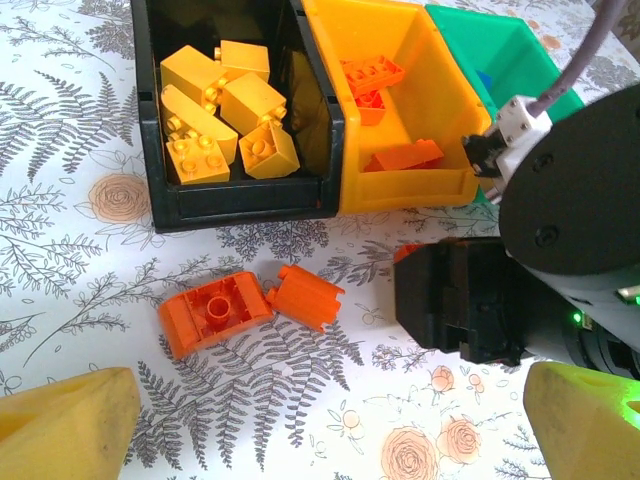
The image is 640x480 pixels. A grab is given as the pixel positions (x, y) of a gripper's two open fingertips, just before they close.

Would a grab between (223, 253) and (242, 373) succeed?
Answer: Yes

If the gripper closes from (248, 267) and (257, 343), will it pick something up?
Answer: Yes

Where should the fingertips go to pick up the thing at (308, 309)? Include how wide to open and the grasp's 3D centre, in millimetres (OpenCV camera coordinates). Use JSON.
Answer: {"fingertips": [[244, 262], [261, 347]], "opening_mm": 57, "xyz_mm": [-45, 40, 248]}

